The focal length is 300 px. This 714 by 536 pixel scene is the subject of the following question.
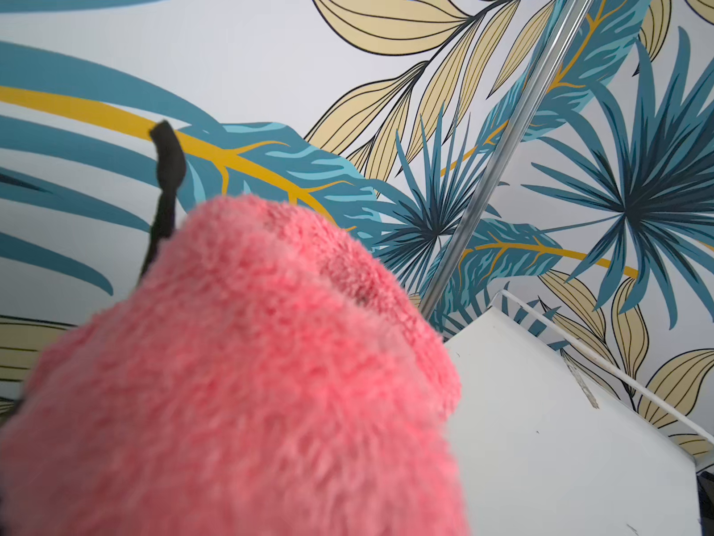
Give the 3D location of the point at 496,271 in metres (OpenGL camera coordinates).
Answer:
(0.352, -0.009, -0.759)

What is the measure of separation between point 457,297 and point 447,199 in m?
0.305

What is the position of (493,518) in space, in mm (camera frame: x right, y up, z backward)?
(79, -137, -175)

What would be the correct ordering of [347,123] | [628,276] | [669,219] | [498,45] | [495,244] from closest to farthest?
[347,123] < [498,45] < [669,219] < [628,276] < [495,244]

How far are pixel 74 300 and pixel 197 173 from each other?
0.133 m

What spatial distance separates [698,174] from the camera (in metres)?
0.496

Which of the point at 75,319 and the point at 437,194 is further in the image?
the point at 437,194

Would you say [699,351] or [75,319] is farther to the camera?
[699,351]

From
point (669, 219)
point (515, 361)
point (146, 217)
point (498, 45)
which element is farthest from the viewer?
point (669, 219)

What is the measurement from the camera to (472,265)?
798 mm

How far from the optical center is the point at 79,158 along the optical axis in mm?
196

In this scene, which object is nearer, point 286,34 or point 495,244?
point 286,34

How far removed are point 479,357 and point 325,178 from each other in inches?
9.85

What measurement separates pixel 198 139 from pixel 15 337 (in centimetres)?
19.3

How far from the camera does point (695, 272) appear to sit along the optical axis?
0.522 meters

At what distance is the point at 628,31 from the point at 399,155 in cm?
46.9

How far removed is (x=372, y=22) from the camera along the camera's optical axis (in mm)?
301

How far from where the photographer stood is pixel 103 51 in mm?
179

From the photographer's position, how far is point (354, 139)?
1.201 ft

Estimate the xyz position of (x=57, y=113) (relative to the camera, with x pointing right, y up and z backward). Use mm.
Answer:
(-180, 87, -179)

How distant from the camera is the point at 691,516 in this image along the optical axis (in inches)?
8.36

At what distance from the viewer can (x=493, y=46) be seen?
0.475 meters

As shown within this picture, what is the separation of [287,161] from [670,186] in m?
0.652
